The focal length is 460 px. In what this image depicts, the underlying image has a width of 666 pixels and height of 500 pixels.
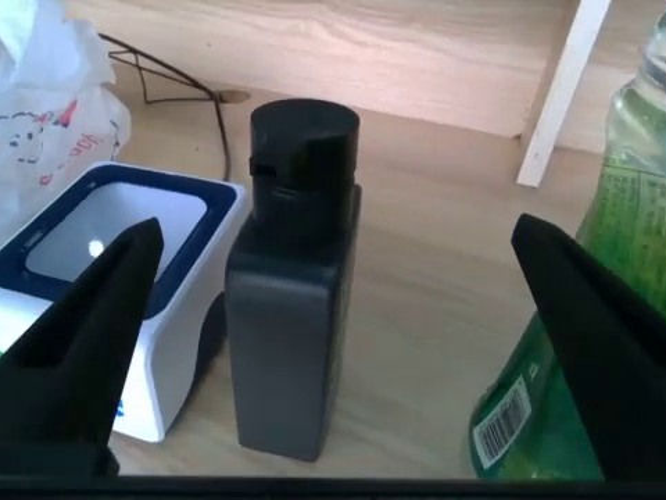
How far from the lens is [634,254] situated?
10.9 centimetres

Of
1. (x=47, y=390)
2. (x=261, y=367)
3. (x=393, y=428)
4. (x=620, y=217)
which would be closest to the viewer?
(x=47, y=390)

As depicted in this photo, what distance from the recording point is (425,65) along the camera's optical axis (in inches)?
19.33

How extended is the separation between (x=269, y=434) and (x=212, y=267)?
0.243 ft

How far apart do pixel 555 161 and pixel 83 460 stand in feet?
1.53

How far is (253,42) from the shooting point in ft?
1.80

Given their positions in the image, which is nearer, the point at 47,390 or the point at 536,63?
the point at 47,390

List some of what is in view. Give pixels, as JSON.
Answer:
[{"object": "barcode", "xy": [508, 424]}]

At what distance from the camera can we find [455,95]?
0.50 m

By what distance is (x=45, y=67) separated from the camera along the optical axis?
0.32m

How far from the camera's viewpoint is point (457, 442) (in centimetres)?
21.2

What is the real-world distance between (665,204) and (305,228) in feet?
0.28

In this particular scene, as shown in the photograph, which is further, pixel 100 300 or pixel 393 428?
pixel 393 428

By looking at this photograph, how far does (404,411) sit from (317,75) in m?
0.43

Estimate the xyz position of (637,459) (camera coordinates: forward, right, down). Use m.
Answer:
(0.081, 0.052, 0.036)

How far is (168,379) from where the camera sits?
0.18 m

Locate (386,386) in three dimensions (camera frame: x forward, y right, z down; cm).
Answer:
(23.3, 2.7, 7.0)

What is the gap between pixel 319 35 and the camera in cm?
51.5
